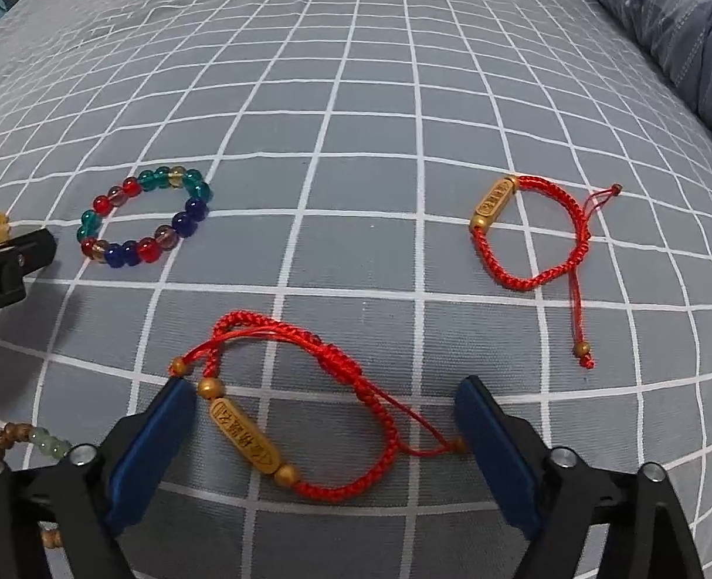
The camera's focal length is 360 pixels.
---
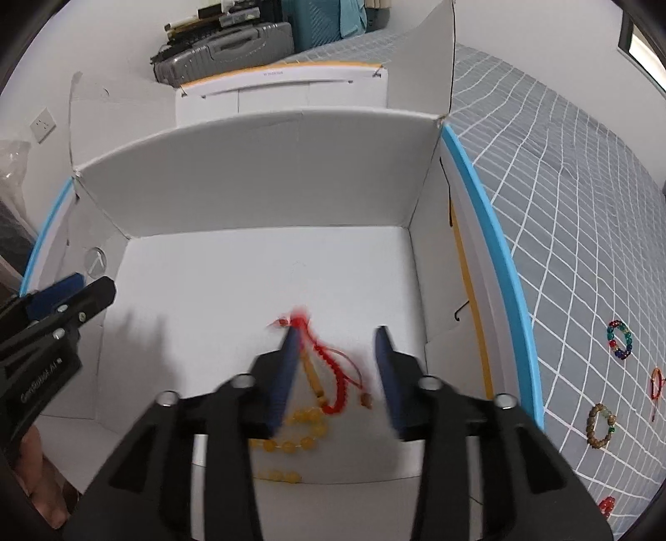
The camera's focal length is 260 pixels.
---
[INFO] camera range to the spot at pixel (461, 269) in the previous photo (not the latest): 0.137 meters
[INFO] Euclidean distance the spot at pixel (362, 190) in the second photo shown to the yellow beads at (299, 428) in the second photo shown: 0.189 meters
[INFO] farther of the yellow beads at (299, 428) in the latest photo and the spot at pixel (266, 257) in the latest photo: the spot at pixel (266, 257) in the latest photo
